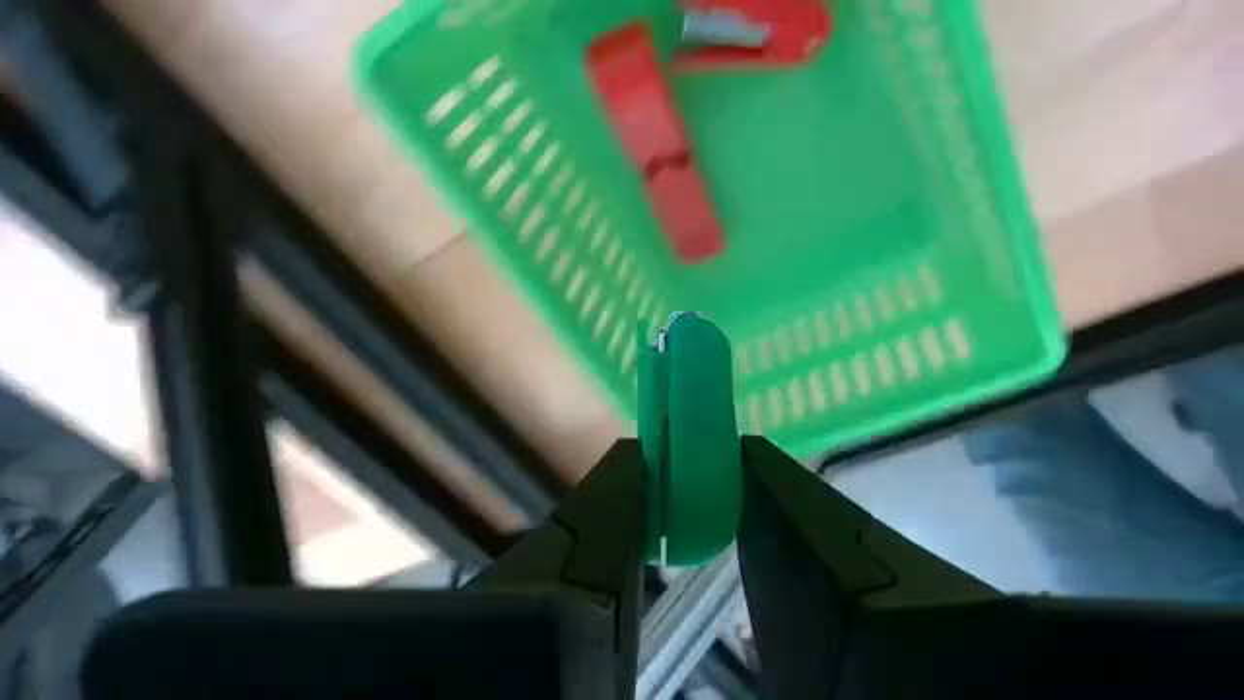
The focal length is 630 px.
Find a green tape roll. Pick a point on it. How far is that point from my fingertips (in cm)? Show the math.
Where the fingertips would meet: pixel (686, 466), depth ≈ 11.0 cm
Green tape roll: pixel (685, 438), depth ≈ 8.9 cm
Ahead = object depth - fingertip depth = 8.9 - 11.0 = -2.1 cm
Right of the fingertips ≈ -0.2 cm
Down from the fingertips ≈ -0.7 cm
Straight-line distance = √(ahead² + right² + down²) = √((-2.1)² + (-0.2)² + (-0.7)²) = 2.2 cm
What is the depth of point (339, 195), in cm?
21.8
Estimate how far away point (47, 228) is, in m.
0.217
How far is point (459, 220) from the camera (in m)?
0.221
